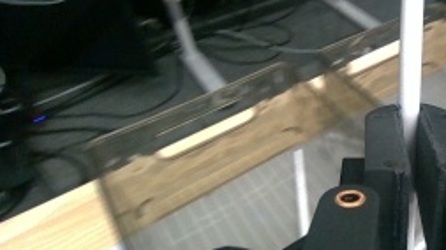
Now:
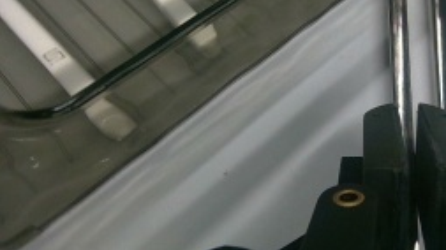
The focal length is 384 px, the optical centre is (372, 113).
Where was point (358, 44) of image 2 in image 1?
out of view
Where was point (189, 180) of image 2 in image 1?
out of view
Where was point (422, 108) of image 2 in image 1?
on the gripper
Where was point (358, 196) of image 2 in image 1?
on the gripper
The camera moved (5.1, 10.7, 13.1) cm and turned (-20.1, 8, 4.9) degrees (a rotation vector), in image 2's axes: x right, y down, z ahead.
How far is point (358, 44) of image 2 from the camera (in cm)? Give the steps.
In image 1: out of view, so can't triangulate
Depth by eye ≈ 13.0 cm
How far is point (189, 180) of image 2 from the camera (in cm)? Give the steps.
In image 1: out of view, so can't triangulate
Depth by eye ≈ 10.5 cm
